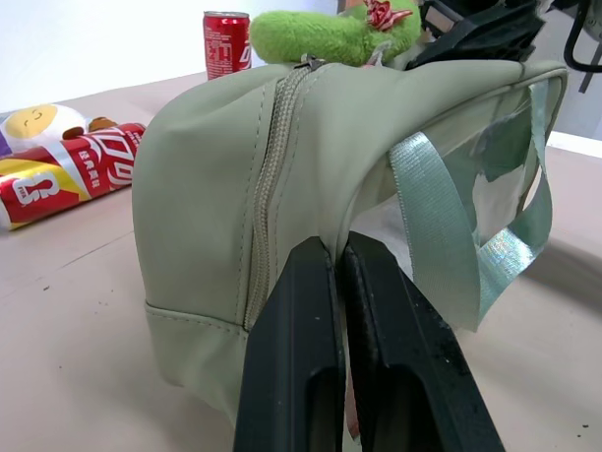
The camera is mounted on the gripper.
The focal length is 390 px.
Q1. Where along the depth axis is the point at (542, 73), counting from the camera? A rough figure will do.
A1. 15 centimetres

Q2. Along the viewing direction, how far away is the point at (457, 91)? A rough figure will do.
A2. 12 centimetres

Q3. Distance between the point at (457, 91) and the point at (365, 64) please
A rough figure will do.
A3. 5 centimetres

Q4. What's the distance from my viewpoint to the point at (59, 344)? A rough figure will do.
A4. 22 centimetres

